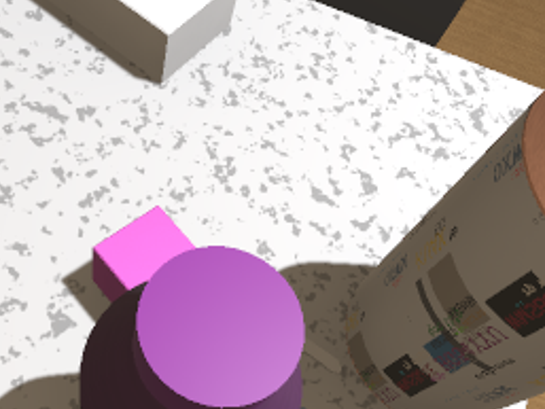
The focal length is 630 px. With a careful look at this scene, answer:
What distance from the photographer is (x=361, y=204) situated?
279 millimetres

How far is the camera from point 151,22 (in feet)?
0.857

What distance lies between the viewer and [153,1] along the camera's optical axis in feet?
0.875

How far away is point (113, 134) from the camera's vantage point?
265 mm

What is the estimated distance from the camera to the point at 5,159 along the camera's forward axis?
247mm

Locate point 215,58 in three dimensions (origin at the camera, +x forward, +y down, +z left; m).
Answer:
(0.301, -0.068, 0.028)

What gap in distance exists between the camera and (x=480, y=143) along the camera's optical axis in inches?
12.37

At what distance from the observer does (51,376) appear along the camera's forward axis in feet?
0.686

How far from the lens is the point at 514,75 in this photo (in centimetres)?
171.5
